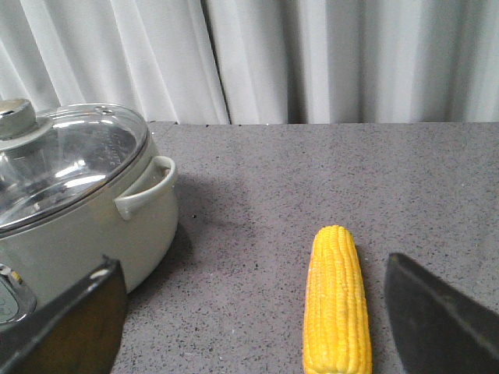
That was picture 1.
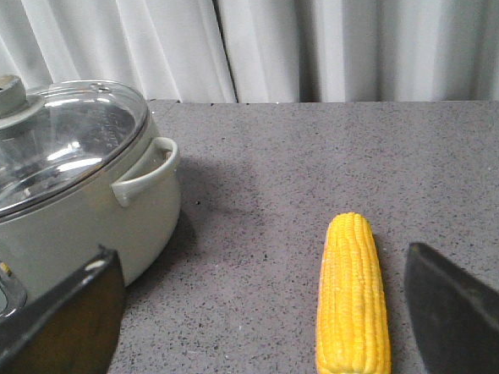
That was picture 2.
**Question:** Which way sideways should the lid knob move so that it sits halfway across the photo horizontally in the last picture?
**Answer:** Right.

